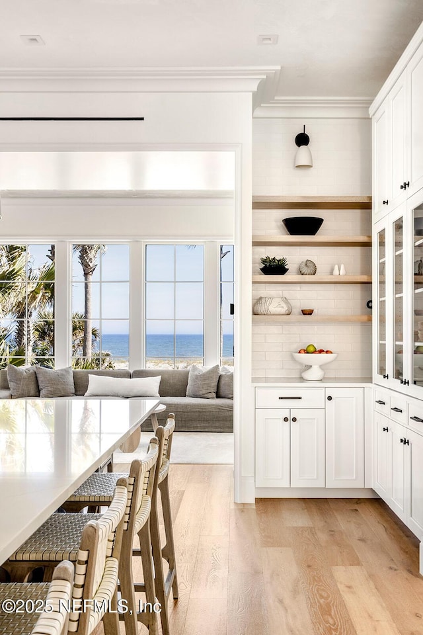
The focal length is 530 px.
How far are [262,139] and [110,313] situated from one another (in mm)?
3969

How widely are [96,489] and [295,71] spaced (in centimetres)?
315

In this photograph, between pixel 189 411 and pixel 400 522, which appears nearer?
pixel 400 522

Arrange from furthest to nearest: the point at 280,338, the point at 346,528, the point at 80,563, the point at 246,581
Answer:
the point at 280,338 > the point at 346,528 > the point at 246,581 > the point at 80,563

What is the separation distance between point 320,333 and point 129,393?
10.2ft

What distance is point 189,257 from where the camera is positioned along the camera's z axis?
24.6ft

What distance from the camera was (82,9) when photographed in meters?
3.06

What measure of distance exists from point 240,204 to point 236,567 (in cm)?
240

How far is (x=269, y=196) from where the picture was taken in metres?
4.11

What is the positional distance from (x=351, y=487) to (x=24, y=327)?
5.21 meters

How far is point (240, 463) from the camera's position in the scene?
149 inches

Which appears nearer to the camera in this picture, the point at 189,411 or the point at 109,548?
the point at 109,548

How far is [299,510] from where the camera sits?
368 centimetres

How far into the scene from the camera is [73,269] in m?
7.50

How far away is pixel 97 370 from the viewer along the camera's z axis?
23.0 feet

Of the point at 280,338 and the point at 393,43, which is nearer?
the point at 393,43

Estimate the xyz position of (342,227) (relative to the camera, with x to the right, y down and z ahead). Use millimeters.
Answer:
(1080, -743, 4348)

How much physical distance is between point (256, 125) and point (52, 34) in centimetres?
170

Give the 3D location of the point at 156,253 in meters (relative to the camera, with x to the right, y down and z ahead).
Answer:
(-0.79, -0.91, 7.52)

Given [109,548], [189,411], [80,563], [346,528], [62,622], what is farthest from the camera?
[189,411]

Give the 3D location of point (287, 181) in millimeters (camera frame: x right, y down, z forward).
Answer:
(622, -1106, 4301)

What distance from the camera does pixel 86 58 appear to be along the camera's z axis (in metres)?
3.62

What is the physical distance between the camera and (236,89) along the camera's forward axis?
3.83m
